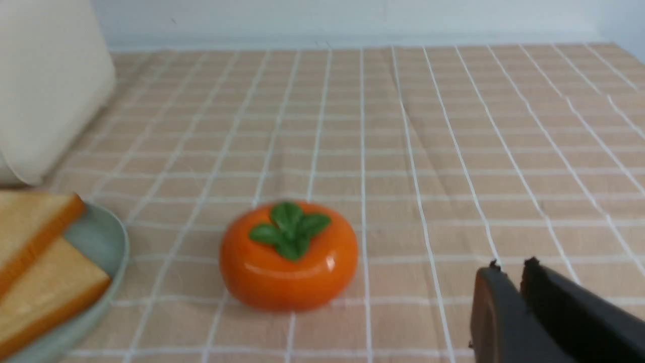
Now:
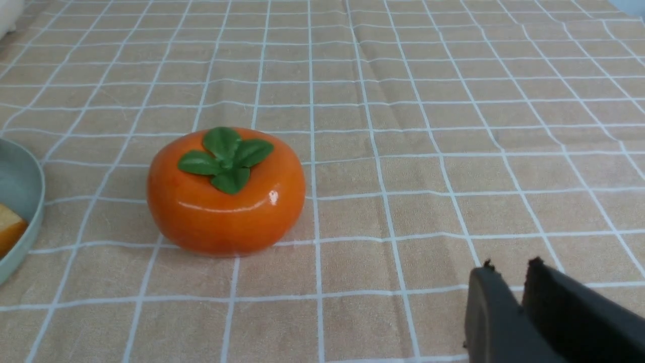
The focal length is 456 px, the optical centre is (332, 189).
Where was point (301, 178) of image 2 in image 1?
[354, 243]
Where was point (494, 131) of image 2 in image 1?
[538, 199]
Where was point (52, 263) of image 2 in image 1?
[131, 314]
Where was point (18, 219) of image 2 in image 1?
[104, 274]
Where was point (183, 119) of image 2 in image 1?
[248, 186]
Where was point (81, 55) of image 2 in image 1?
[161, 128]
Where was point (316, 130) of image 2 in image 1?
[367, 196]
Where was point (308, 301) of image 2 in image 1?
[358, 357]
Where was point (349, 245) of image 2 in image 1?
[398, 308]
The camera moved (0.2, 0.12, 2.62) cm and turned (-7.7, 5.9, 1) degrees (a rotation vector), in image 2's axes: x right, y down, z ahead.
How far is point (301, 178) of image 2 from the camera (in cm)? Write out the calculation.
In image 1: (354, 243)
Lens distortion: small
Without the rotation = (354, 243) rotated by (7.7, -5.9, -1) degrees = (307, 181)
Parallax in x = 307 - 301 = 6 px, too small to triangulate
Depth by eye ≈ 26.2 cm
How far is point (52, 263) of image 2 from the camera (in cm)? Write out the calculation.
In image 1: (131, 314)
Lens distortion: small
Without the rotation = (131, 314) rotated by (7.7, -5.9, -1) degrees = (81, 259)
Parallax in x = 81 - 52 = 29 px
Pixels from centre = 81 - 332 = -251 px
Depth = (focal length * move right - pixels from centre * move ahead) / parallax = (456 * 0.2 - (-251) * 2.62) / 29 = (91.2 - (-657.62)) / 29 = 748.82 / 29 = 25.8 cm
